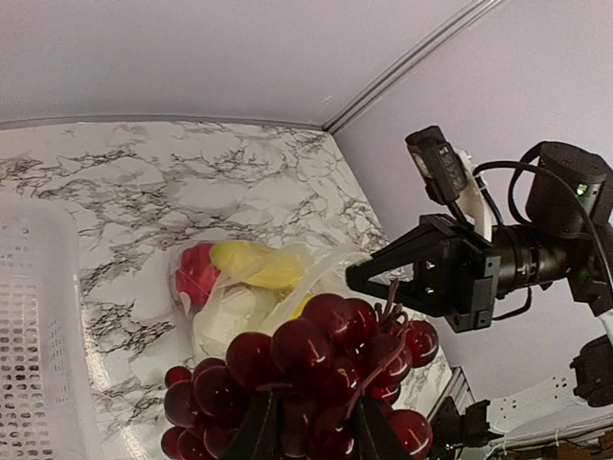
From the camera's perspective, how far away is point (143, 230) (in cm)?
38.1

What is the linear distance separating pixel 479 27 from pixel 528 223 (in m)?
0.596

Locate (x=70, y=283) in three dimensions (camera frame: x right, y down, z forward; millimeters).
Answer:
(-202, 39, 216)

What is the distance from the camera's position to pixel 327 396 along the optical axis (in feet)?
0.273

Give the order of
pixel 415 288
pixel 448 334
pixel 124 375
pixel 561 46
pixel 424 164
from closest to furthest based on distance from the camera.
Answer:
pixel 424 164 → pixel 415 288 → pixel 124 375 → pixel 561 46 → pixel 448 334

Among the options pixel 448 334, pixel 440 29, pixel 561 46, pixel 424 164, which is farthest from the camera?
pixel 448 334

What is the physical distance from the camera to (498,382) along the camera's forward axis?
0.676m

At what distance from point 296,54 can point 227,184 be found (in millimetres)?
271

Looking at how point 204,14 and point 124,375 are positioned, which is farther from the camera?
point 204,14

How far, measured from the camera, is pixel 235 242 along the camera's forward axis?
34.8 centimetres

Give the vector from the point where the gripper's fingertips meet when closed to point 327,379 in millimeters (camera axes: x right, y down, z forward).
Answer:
(3, -14, -10)

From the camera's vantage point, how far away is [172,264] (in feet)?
1.282

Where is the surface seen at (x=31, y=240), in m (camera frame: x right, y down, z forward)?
(-0.259, 0.003, 0.220)

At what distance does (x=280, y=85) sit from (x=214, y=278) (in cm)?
43.2

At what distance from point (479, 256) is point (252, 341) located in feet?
0.567

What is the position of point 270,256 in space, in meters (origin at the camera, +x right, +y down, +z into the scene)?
(-0.047, 0.022, 0.359)

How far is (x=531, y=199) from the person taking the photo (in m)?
0.221

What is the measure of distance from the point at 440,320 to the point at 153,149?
738 mm

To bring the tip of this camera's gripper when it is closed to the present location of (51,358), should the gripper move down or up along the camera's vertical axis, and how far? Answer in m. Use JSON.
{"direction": "down", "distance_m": 0.072}

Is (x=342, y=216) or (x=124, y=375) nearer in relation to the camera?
(x=124, y=375)

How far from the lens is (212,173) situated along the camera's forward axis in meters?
0.501

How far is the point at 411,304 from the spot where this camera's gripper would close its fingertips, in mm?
165

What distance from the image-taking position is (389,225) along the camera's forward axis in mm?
797

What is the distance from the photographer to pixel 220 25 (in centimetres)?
38.9

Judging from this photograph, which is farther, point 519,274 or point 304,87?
point 304,87

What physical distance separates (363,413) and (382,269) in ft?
0.554

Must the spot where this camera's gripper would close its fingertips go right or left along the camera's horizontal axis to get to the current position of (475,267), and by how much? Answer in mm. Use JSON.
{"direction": "right", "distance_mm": 113}
